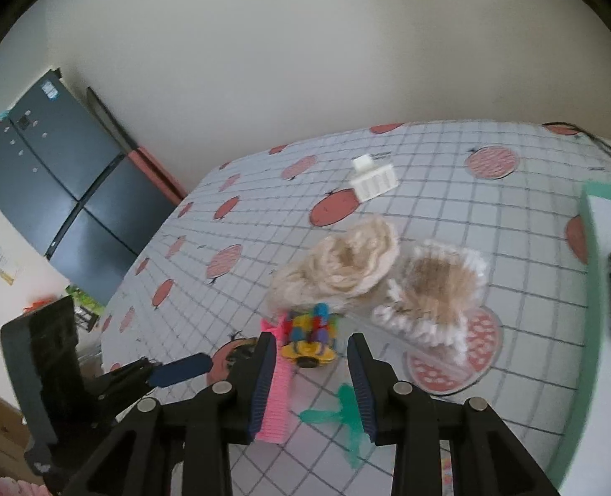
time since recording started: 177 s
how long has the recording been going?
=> 177 s
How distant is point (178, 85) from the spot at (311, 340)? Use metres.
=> 0.839 metres.
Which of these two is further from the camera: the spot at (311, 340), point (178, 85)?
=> Point (178, 85).
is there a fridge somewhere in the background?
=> yes, there is
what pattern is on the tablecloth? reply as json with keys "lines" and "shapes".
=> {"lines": "dark grid", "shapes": "red fruit-like rounds"}
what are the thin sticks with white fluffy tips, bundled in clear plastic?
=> they look like a pack of cotton swabs.
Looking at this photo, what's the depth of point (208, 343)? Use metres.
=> 0.262 metres.
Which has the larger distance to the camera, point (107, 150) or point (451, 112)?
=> Point (107, 150).
